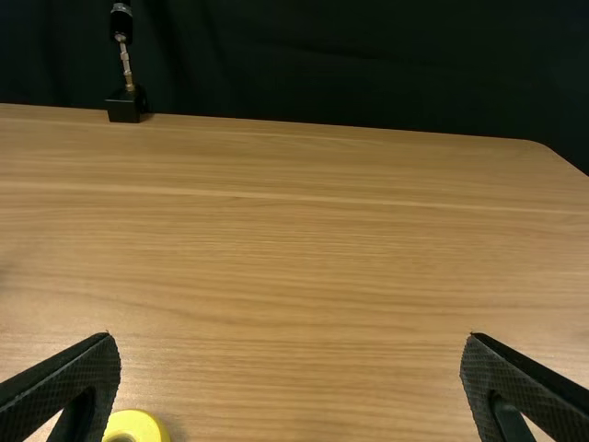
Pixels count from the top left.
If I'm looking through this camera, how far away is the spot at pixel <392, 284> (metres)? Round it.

0.32 m

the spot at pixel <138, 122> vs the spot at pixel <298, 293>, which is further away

the spot at pixel <138, 122>

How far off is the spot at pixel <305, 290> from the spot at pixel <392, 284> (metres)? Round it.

0.08 m

